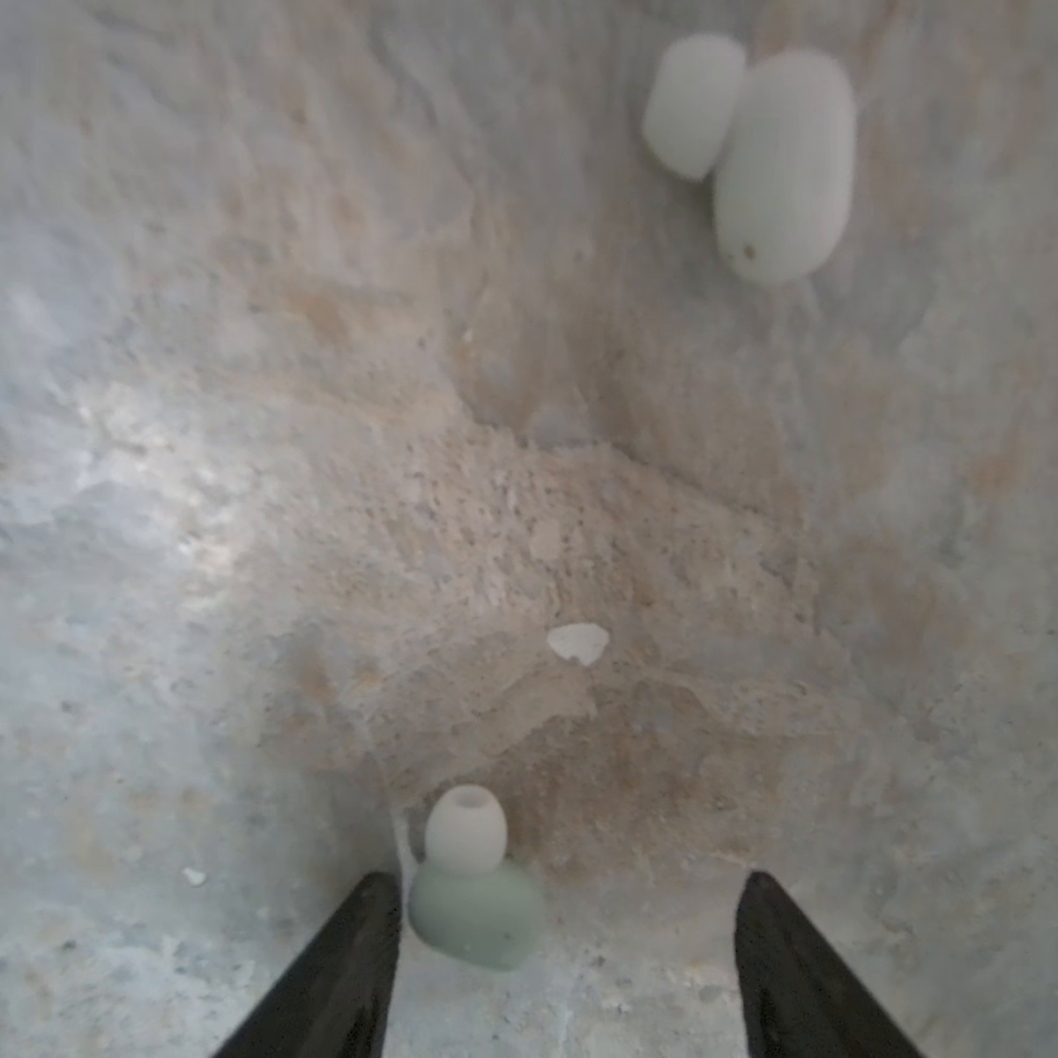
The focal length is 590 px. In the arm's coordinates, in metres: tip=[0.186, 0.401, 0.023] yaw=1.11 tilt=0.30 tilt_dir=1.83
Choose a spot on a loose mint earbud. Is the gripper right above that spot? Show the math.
Loose mint earbud: pixel (473, 905)
Spot straight below the gripper: (553, 862)
Offset right in the image ≈ -0.014 m
Offset up in the image ≈ 0.001 m
Image right, in the arm's axes = (cos(yaw), sin(yaw)) = (cos(1.11), sin(1.11)) = (0.445, 0.896)
Image up, in the arm's axes = (-sin(yaw), cos(yaw)) = (-0.896, 0.445)
Move = offset right × image right + offset up × image up = -0.014 × (0.445, 0.896) + 0.001 × (-0.896, 0.445) = (-0.007, -0.012) m
Target = tip + move = (0.186, 0.401) + (-0.007, -0.012) = (0.179, 0.389) m
Length of the move = √((-0.007)² + (-0.012)²) = 0.014 m
Lined up (within 0.02 m)? 0.014 < 0.02, so yes
